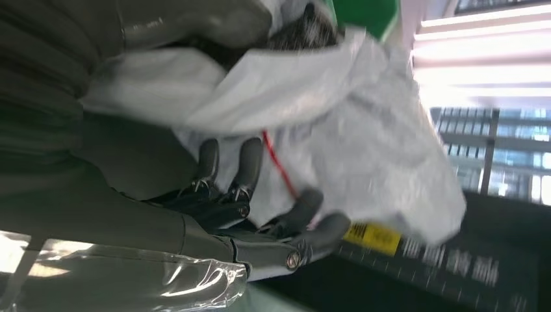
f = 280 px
Tell which is farther away: the surface at (x=494, y=255) or the surface at (x=287, y=282). The surface at (x=287, y=282)
What depth does the camera see the surface at (x=501, y=240) at? Roughly is fine. Write numbers in words. Two hundred one millimetres
How far do you reckon the surface at (x=423, y=297) is from the surface at (x=494, y=255)? Roughly is fine. Write numbers in words. Fifty-eight millimetres
From this vantage point, how far off is the surface at (x=364, y=281)? Roughly is fine. Write numbers in words. Two hundred eighteen millimetres
